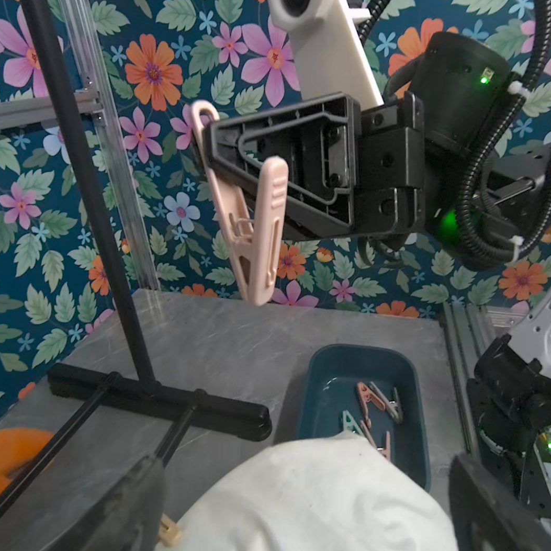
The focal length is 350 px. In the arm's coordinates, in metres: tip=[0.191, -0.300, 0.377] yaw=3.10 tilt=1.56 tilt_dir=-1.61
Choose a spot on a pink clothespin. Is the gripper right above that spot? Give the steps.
Pink clothespin: at (256, 239)
Spot straight below the gripper: below the picture
Offset right in the picture: about -0.021 m
Offset up in the picture: about 0.066 m
Picture right, in the arm's axes = (cos(yaw), sin(yaw)) = (cos(3.10), sin(3.10)) = (-0.999, 0.042)
Picture up, in the arm's axes = (-sin(yaw), cos(yaw)) = (-0.042, -0.999)
Move = offset right * picture right + offset up * picture up = -0.021 * (-0.999, 0.042) + 0.066 * (-0.042, -0.999) = (0.018, -0.067) m
Goal = tip + move = (0.191, -0.300) + (0.018, -0.067) = (0.209, -0.367) m
Distance to move = sqrt(0.018^2 + (-0.067)^2) = 0.069 m
Lined up (within 0.02 m)? 0.069 >= 0.02, so no
